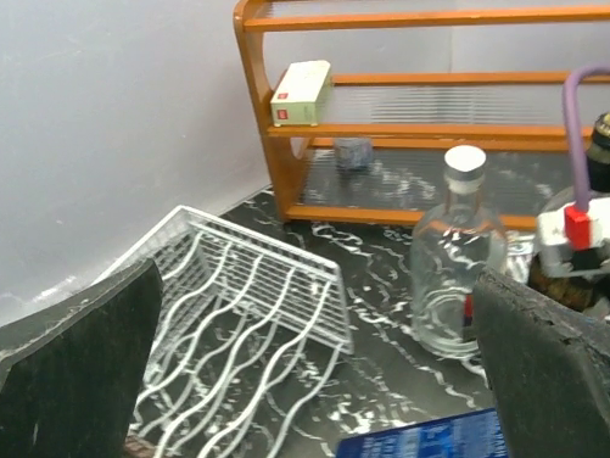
Need depth of the spot at 21,39 from the camera. Use millimetres.
Answer:
Approximately 560 millimeters.
Quick one: depth of the spot at 211,63, in millimetres?
Answer:
Approximately 700 millimeters.
Along the viewing direction, how far away is the spot at 605,37, in millimetres?
Answer:
Approximately 716 millimeters.
Roughly how far is the spot at 211,63 from the spot at 559,435 in the actual scene, in millimetres?
Answer:
Approximately 680 millimeters.
depth from camera for the spot at 31,361
Use millimetres.
Answer:
Approximately 87 millimeters.
So how far away from us is the spot at 585,119 in this picture, in millimetres?
Answer:
Approximately 592 millimeters.
Could you estimate how far the spot at 559,435 is from the camera, in millimetres?
Answer:
Approximately 95 millimeters.
